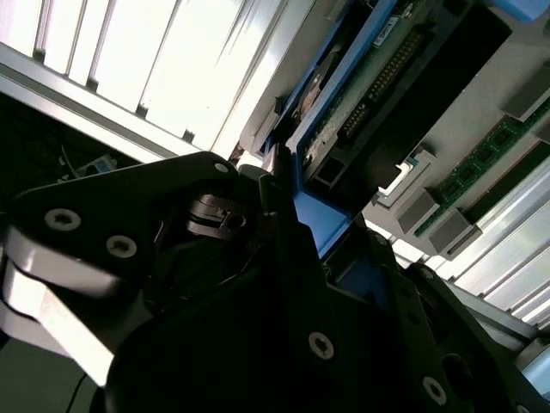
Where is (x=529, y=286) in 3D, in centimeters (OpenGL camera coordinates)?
(25.0, -8.0, -32.8)

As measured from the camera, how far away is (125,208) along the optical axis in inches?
3.15

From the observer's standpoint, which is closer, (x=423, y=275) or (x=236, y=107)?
(x=423, y=275)

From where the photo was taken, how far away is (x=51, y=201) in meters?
0.07

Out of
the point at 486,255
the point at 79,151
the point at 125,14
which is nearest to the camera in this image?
the point at 125,14

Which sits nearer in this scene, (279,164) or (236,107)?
(279,164)

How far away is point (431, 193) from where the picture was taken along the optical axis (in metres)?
0.27

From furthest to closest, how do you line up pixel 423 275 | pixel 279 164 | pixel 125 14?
1. pixel 125 14
2. pixel 279 164
3. pixel 423 275

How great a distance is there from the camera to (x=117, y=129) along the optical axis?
26.9cm

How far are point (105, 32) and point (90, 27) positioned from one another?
10 millimetres

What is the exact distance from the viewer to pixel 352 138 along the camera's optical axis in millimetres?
121

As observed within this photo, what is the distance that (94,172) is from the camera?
1.19 meters

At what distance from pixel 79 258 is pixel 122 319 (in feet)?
0.05

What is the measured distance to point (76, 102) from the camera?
0.856ft

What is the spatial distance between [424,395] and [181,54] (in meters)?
0.24

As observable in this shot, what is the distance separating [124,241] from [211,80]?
0.20 m

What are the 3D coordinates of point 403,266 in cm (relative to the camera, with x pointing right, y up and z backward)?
(12.2, -5.8, -32.1)

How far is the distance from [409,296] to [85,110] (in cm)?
26.9

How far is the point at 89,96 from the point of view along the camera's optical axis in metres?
0.26

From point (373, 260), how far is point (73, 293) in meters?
0.09

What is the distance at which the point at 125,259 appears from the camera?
0.07m

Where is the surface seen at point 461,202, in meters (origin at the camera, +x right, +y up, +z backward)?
(0.154, 0.002, -0.276)
